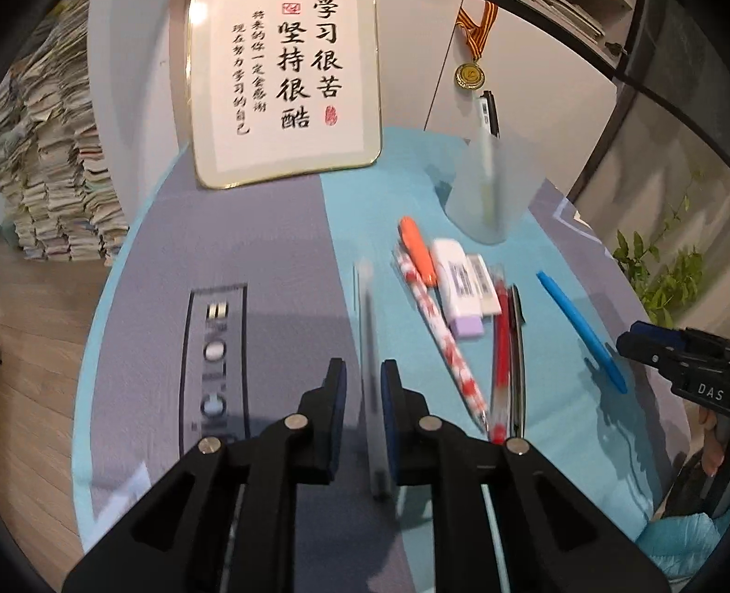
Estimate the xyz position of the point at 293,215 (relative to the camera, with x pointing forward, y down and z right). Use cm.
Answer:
(21.9, -6.5, -5.8)

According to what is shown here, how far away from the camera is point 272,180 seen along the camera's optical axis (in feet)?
0.80

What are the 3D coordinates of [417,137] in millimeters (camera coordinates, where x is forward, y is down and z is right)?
(378, -240, 79)

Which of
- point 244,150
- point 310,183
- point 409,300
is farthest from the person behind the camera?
point 310,183

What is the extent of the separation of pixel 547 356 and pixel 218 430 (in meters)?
0.22

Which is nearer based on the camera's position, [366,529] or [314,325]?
[366,529]

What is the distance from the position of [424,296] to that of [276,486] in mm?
150

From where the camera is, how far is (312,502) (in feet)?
0.34

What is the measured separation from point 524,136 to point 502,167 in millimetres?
567

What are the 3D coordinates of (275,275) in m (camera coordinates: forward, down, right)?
(0.180, -0.014, -0.059)

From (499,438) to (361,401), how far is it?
82 millimetres

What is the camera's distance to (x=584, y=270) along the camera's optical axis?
259 mm

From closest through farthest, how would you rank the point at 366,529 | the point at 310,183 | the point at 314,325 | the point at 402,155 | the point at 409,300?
the point at 366,529 → the point at 314,325 → the point at 409,300 → the point at 310,183 → the point at 402,155

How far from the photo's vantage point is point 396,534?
0.325ft

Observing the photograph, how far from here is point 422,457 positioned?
0.07 meters

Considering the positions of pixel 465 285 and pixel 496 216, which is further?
pixel 496 216

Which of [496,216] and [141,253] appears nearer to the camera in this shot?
[141,253]

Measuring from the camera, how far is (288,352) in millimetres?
151

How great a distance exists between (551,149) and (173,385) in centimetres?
89.0

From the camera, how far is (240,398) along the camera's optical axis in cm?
12.9

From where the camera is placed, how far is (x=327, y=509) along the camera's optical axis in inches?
4.05

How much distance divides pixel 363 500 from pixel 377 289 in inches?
5.07

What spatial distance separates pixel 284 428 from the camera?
72mm
